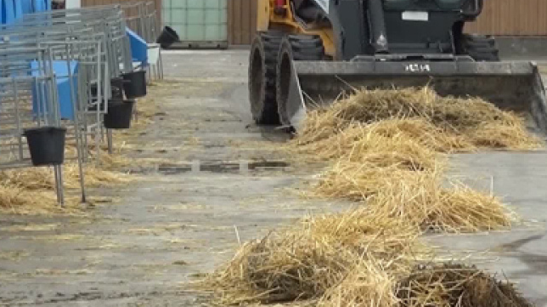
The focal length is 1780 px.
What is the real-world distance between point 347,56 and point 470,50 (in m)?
1.31

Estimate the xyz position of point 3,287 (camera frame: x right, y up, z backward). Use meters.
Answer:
(-1.41, -0.69, -9.35)

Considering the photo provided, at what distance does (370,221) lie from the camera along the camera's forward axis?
10682 mm

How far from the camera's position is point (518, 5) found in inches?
1176

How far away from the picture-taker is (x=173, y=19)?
101ft

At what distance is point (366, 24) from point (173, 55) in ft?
39.6

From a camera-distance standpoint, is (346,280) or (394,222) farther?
(394,222)

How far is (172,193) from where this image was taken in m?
13.0

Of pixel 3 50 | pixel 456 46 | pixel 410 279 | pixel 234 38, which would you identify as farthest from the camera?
pixel 234 38

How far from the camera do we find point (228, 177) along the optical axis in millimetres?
13996

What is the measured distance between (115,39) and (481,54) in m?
3.75

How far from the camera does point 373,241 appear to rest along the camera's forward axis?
32.9 ft

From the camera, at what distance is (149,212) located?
1207 centimetres

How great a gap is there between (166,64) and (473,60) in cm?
1115

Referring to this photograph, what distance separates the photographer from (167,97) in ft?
71.5

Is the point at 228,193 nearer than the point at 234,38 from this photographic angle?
Yes

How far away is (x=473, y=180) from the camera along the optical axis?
44.4 feet

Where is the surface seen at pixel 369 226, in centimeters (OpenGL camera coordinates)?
(56, -43, -1050)

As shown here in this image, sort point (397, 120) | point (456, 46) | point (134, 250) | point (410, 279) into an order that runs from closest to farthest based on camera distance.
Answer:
1. point (410, 279)
2. point (134, 250)
3. point (397, 120)
4. point (456, 46)

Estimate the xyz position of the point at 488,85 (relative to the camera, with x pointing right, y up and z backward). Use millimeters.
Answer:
(2063, 650, -16953)

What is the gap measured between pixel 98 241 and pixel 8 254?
0.66m

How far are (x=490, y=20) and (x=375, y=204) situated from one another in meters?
18.8

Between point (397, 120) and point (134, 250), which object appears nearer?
point (134, 250)
